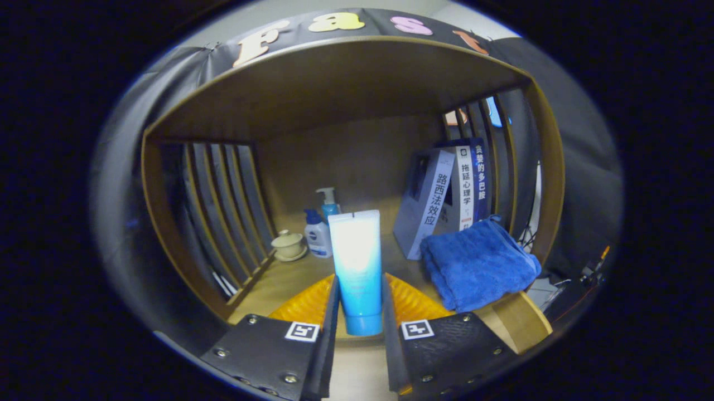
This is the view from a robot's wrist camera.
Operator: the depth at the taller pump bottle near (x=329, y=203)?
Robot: approximately 42.3 centimetres
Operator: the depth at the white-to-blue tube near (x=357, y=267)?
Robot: approximately 12.3 centimetres
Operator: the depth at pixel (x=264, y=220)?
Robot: approximately 45.3 centimetres
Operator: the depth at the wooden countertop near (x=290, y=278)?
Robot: approximately 34.9 centimetres
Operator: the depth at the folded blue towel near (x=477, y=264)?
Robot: approximately 22.1 centimetres
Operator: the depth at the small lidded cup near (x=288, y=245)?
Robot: approximately 40.4 centimetres
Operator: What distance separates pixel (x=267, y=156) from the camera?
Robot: approximately 43.6 centimetres
